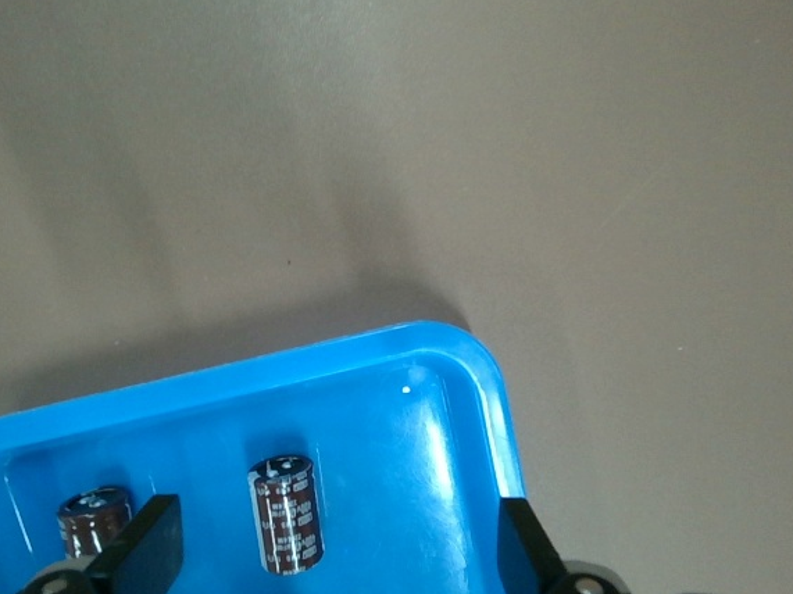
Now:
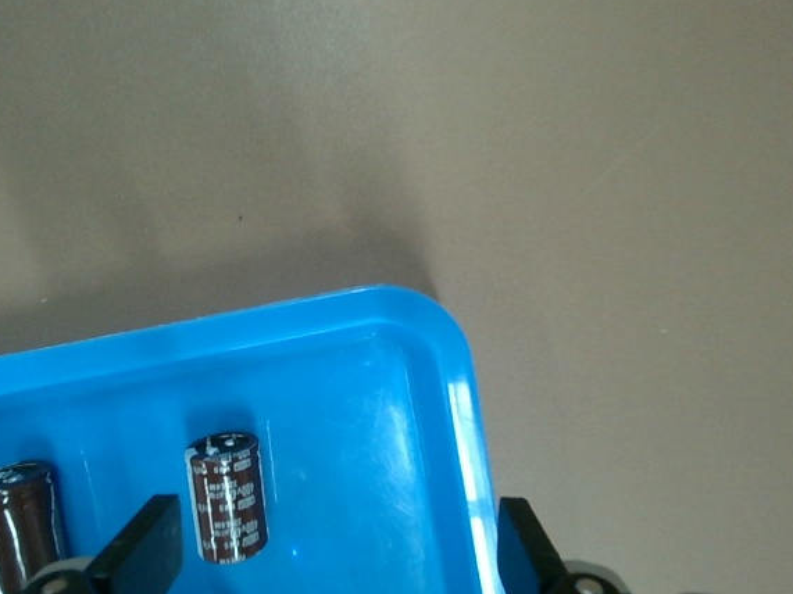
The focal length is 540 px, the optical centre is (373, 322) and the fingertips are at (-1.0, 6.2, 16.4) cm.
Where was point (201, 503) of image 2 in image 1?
[265, 521]
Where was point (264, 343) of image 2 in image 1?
[314, 377]
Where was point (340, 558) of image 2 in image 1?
[389, 567]
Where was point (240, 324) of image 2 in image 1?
[295, 361]
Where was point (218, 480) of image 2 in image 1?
[280, 500]
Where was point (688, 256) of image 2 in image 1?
[701, 277]
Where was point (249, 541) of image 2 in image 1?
[308, 554]
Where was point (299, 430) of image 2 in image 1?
[347, 452]
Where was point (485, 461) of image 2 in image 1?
[519, 475]
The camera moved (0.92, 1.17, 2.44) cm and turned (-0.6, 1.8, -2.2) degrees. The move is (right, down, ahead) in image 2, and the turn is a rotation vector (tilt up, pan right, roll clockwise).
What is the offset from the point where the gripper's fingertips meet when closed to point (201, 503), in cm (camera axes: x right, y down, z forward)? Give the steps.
Same point in image 1: (265, 521)
Lens distortion: small
Without the rotation = (265, 521) rotated by (0.6, -1.8, 2.2) degrees = (240, 511)
Shift in x = 240 - 201 = 39 px
Pixels from centre = 240 - 373 = -133 px
Depth = (focal length * move right - pixels from centre * move ahead) / shift = (540 * 0.92 - (-133) * 2.44) / 39 = (496.8 - (-324.52)) / 39 = 821.32 / 39 = 21.1 cm
Right of the camera = (x - centre x) * depth / focal length = (201 - 373) * 21.1 / 540 = -6.7 cm
Down from the camera = (y - centre y) * depth / focal length = (503 - 322) * 21.1 / 540 = 7.1 cm
Offset = (right, down, depth) - fingertips = (-6.7, 7.1, 21.1) - (-1.0, 6.2, 16.4) = (-5.7, 0.9, 4.7) cm
Would closing now pinch that exact spot? no
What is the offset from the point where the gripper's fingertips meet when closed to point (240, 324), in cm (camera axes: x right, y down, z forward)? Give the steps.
Same point in image 1: (295, 361)
Lens distortion: small
Without the rotation = (295, 361) rotated by (0.6, -1.8, 2.2) degrees = (276, 352)
Shift in x = 276 - 240 = 36 px
Pixels from centre = 276 - 373 = -97 px
Depth = (focal length * move right - pixels from centre * move ahead) / shift = (540 * 0.92 - (-97) * 2.44) / 36 = (496.8 - (-236.68)) / 36 = 733.48 / 36 = 20.4 cm
Right of the camera = (x - centre x) * depth / focal length = (240 - 373) * 20.4 / 540 = -5.0 cm
Down from the camera = (y - centre y) * depth / focal length = (324 - 322) * 20.4 / 540 = 0.1 cm
Offset = (right, down, depth) - fingertips = (-5.0, 0.1, 20.4) - (-1.0, 6.2, 16.4) = (-4.0, -6.1, 4.0) cm
Would closing now pinch that exact spot? no
